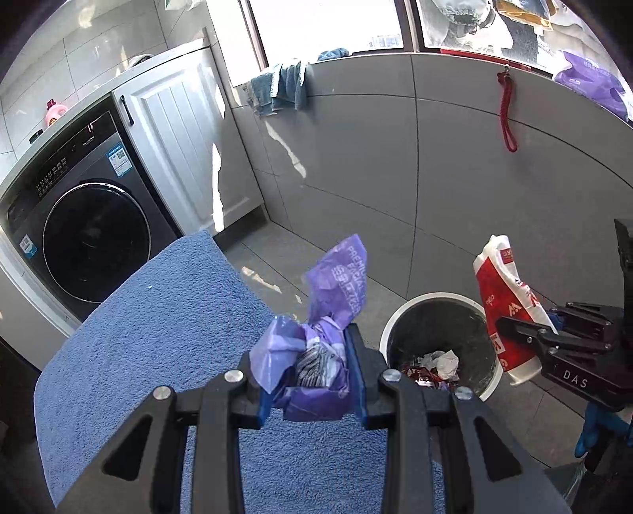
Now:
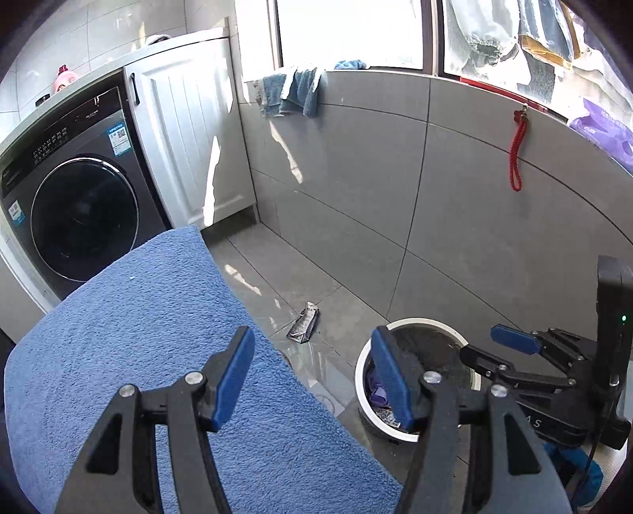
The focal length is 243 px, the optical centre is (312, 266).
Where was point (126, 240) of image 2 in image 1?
[141, 255]
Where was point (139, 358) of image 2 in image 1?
[164, 361]
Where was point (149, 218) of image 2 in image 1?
[160, 231]
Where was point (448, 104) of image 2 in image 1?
[433, 77]
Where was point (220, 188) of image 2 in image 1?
[226, 193]
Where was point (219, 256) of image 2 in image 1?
[235, 259]
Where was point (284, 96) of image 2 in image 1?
[273, 94]
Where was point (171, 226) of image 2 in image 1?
[183, 235]
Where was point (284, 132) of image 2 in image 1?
[280, 129]
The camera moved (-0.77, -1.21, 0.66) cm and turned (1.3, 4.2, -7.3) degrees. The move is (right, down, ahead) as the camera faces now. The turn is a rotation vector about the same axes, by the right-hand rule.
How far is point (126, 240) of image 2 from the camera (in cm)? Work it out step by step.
Same point in image 1: (141, 255)
Lens distortion: too large to triangulate
Depth by eye ≈ 71.3 cm
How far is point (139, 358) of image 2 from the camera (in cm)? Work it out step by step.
Same point in image 1: (164, 361)
Lens distortion: too large to triangulate
Depth by eye ≈ 20.5 cm
